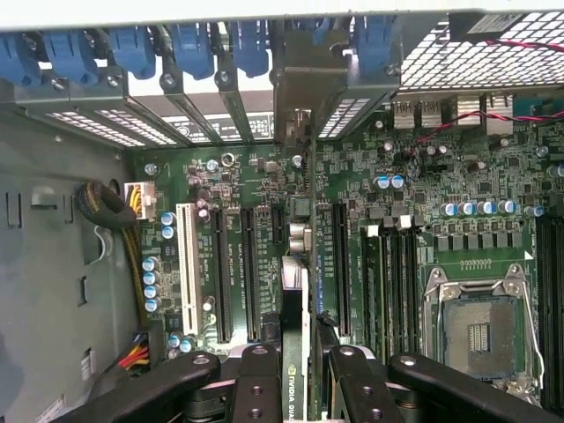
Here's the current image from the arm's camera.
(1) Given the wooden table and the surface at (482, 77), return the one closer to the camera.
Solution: I don't see any wooden table in this image.
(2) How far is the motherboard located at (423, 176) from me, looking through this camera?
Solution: 0.239 m
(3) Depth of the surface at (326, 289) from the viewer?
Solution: 0.238 m
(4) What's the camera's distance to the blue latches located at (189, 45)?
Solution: 0.113 m
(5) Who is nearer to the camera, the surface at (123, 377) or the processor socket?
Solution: the surface at (123, 377)
